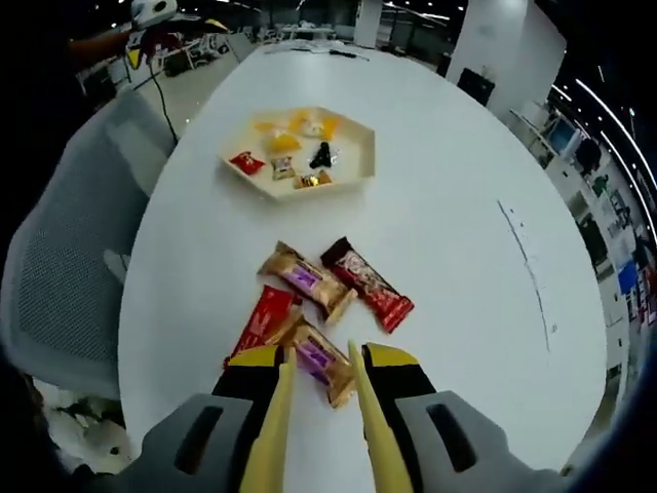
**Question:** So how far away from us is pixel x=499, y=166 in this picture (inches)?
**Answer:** about 14.9 inches

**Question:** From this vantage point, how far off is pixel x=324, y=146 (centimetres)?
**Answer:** about 27.8 centimetres

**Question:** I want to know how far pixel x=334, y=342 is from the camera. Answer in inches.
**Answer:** about 6.8 inches

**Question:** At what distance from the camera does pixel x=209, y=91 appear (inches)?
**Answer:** about 94.3 inches

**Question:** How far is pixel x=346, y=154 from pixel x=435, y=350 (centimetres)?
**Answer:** about 26.9 centimetres

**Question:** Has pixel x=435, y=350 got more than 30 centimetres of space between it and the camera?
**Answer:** nope

